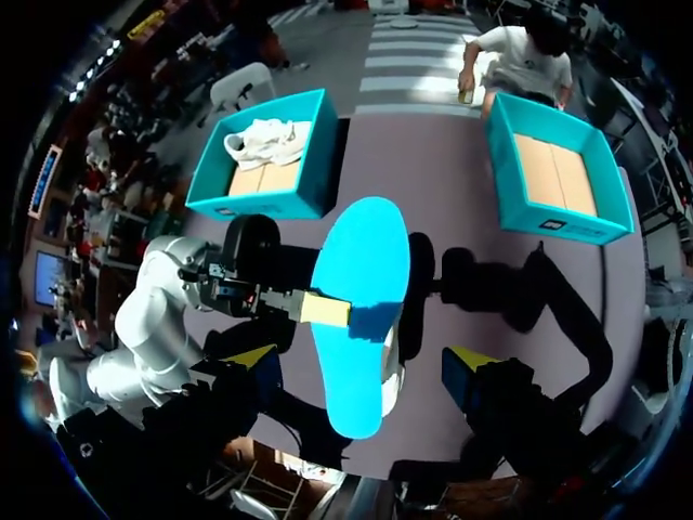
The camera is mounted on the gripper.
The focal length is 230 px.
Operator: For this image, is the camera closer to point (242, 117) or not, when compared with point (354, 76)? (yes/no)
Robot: Yes.
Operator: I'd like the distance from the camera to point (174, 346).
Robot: 23.4 centimetres.
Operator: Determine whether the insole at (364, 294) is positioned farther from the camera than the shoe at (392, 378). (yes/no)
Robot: No.
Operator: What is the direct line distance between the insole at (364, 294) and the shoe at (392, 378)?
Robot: 25.8 centimetres.
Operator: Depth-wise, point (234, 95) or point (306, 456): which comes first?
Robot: Point (306, 456).
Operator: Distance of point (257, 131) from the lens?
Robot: 47.2 centimetres.
